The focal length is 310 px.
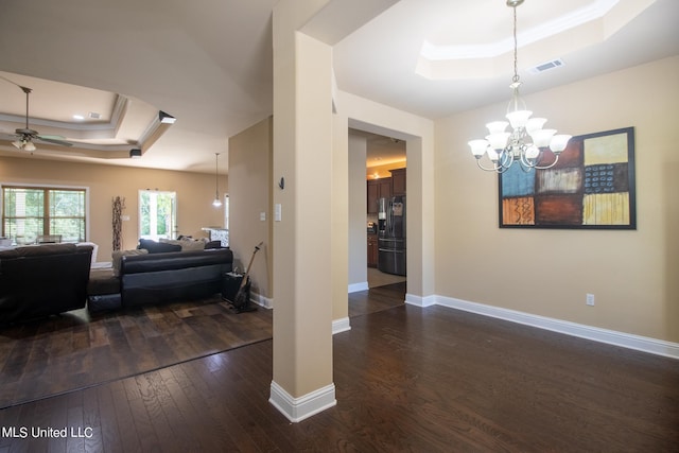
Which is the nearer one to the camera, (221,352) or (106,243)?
(221,352)

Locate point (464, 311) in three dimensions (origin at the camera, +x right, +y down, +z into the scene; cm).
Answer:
(171, 116, 429)

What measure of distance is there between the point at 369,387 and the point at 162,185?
899cm

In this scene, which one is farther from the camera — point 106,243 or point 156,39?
point 106,243

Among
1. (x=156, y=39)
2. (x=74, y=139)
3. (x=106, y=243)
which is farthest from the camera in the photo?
(x=106, y=243)

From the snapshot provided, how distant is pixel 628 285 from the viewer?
120 inches

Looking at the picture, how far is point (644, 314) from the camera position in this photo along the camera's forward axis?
9.70ft

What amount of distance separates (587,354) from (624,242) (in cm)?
116

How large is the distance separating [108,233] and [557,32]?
9982mm

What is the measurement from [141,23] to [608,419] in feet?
13.7

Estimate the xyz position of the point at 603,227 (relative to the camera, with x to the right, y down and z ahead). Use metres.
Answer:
(2.68, 0.01, 3.18)

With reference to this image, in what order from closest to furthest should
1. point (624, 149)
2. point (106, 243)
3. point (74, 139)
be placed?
1. point (624, 149)
2. point (74, 139)
3. point (106, 243)

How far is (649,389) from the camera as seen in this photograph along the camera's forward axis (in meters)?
2.29

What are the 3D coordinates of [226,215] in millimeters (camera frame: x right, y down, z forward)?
(-3761, -353, 10422)

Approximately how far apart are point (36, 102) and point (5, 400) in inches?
189

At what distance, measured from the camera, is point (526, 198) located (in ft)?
12.2

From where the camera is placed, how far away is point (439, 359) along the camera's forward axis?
111 inches

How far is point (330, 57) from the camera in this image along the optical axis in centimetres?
212

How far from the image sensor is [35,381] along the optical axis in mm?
2408

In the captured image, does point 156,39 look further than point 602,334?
No

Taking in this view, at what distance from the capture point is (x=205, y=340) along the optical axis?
3264mm

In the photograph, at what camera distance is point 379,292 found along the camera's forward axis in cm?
546

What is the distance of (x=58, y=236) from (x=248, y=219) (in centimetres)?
586
